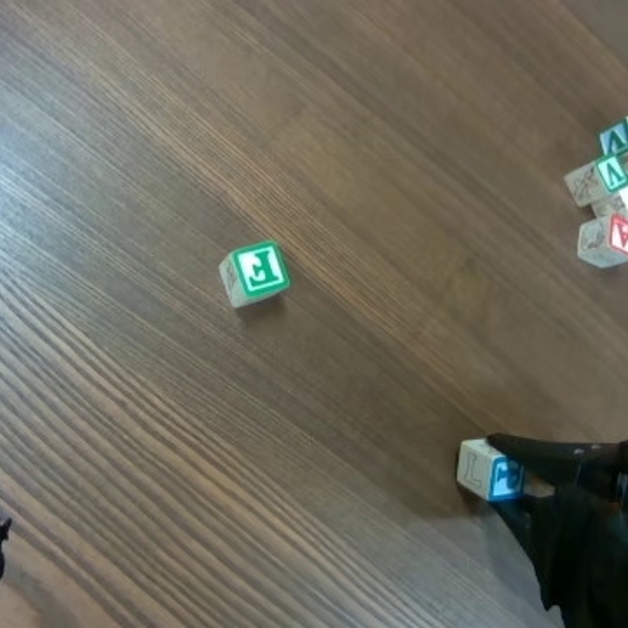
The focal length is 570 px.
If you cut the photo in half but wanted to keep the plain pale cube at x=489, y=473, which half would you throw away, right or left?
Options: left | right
left
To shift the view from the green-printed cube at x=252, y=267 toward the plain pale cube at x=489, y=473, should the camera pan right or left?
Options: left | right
right
